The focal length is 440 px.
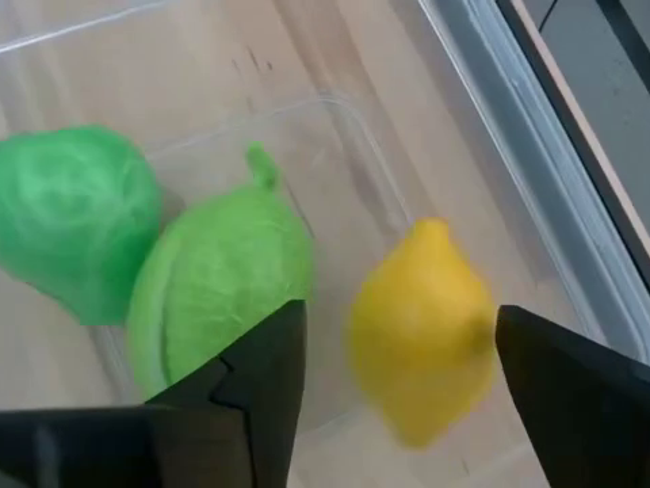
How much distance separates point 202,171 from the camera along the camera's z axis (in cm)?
17.6

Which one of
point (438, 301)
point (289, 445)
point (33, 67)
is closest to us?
point (289, 445)

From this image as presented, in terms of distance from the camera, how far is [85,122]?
178 mm

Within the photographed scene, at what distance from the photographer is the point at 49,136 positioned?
0.130 metres

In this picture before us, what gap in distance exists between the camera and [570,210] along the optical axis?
172 millimetres

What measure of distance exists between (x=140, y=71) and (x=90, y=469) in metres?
0.178

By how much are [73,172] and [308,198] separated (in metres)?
0.080

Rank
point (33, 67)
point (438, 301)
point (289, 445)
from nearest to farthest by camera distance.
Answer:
point (289, 445) → point (438, 301) → point (33, 67)

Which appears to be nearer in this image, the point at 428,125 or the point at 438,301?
the point at 438,301

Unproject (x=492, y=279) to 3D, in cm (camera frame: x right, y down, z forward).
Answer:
(6.8, 1.5, 17.4)

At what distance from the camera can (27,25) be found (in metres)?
0.184

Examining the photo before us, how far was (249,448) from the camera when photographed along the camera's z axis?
63 mm

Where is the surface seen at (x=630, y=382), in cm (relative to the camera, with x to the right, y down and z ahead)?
(4.8, 2.2, 6.5)

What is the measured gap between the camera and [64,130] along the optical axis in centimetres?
13.4

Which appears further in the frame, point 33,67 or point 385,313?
point 33,67

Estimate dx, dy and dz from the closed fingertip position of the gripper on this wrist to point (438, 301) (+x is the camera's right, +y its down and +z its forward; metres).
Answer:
(0.011, -0.004, 0.007)

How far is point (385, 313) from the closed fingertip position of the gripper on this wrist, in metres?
0.012

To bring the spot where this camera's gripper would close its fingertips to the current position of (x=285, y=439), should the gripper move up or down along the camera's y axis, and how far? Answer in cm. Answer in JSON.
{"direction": "down", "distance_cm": 1.7}

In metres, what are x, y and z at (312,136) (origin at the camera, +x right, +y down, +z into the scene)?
(-0.005, -0.044, 0.181)

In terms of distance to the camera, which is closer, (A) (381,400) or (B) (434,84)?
(A) (381,400)

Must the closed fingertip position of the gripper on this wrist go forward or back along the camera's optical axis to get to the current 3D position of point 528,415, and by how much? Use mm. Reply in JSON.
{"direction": "back", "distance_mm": 18}

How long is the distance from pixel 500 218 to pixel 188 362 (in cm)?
13.1

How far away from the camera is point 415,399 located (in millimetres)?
121

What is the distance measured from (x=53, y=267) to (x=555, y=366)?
0.130 m

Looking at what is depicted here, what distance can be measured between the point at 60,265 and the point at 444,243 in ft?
0.356

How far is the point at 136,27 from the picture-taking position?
187mm

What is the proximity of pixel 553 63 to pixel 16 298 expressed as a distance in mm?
226
